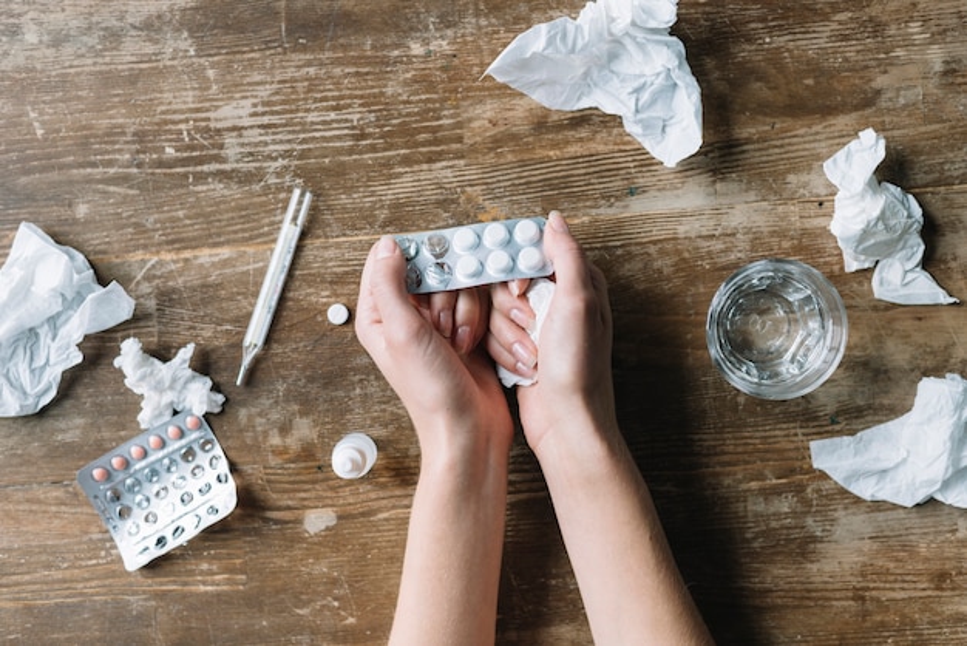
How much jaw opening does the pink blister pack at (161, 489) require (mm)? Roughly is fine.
Side to side, the width of the pink blister pack at (161, 489) is about 80 mm.
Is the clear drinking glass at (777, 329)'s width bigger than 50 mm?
yes
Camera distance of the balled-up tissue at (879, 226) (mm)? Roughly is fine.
Looking through the camera, the balled-up tissue at (879, 226) is about 611 mm away.
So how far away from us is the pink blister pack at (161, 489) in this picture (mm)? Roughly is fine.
As far as I can tell, the pink blister pack at (161, 489) is 627 mm from the camera.
